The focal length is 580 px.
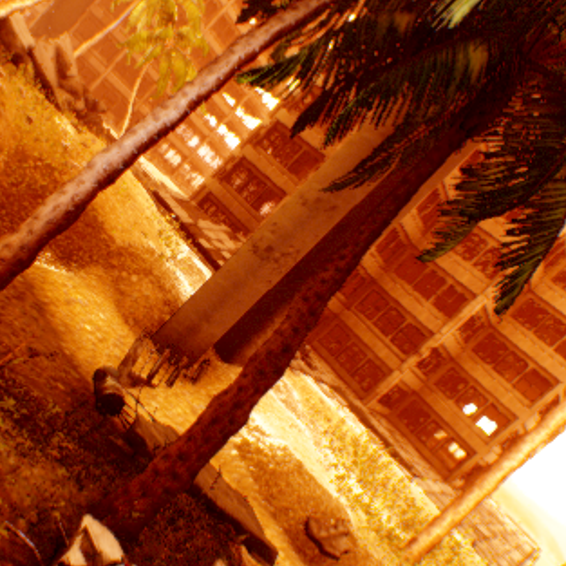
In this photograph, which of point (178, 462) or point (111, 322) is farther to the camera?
point (111, 322)

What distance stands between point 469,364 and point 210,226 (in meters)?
17.8

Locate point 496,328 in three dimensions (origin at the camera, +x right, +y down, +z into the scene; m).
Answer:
(12.27, 2.68, 37.90)

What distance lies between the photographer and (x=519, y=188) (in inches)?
275

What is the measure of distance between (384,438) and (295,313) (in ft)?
72.0

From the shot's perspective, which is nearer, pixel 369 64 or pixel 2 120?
pixel 369 64

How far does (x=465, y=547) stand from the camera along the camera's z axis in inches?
973

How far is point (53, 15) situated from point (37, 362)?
2880cm

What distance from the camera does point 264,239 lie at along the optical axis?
17.7 metres

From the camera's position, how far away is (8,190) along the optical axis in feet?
51.4

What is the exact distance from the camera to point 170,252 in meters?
24.4

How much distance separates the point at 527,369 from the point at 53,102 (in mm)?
29953

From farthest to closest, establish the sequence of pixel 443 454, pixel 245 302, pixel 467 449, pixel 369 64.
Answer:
pixel 443 454, pixel 467 449, pixel 245 302, pixel 369 64

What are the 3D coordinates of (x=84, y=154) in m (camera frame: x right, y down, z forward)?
(-7.39, -4.76, 20.33)

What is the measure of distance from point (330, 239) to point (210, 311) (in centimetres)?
508

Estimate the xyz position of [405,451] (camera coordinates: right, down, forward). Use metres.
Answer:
(6.07, 8.79, 32.23)

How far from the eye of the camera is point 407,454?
31.8 m

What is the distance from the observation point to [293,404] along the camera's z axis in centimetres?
2198

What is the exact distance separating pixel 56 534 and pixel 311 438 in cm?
1563

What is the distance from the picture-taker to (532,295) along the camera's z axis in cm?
3792

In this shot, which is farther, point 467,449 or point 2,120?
point 467,449

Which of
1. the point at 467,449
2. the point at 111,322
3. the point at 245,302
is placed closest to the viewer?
the point at 111,322

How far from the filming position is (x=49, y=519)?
5.28 m
